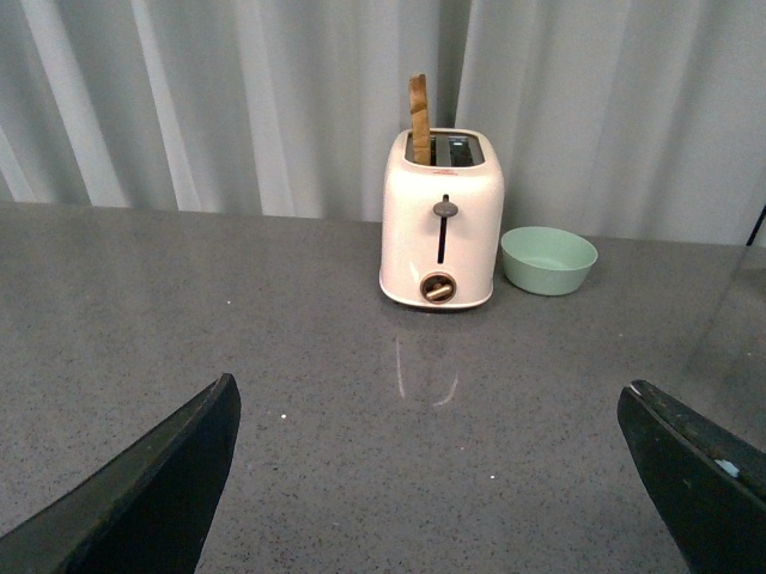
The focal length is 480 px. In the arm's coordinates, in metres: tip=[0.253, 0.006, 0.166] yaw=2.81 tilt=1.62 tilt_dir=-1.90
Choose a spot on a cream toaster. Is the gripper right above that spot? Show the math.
Cream toaster: at (441, 221)
Going straight down, the gripper lands: below the picture
Offset right in the picture ≈ 0.054 m
Offset up in the picture ≈ 0.379 m
Picture right, in the arm's axes = (cos(yaw), sin(yaw)) = (cos(2.81), sin(2.81)) = (-0.946, 0.326)
Picture up, in the arm's axes = (-sin(yaw), cos(yaw)) = (-0.326, -0.946)
Move = offset right * picture right + offset up * picture up = 0.054 * (-0.946, 0.326) + 0.379 * (-0.326, -0.946) = (-0.175, -0.341) m
Target = tip + move = (0.253, 0.006) + (-0.175, -0.341) = (0.078, -0.335) m
Distance to move = sqrt((-0.175)^2 + (-0.341)^2) = 0.383 m
Lined up (within 0.02 m)? 0.383 >= 0.02, so no
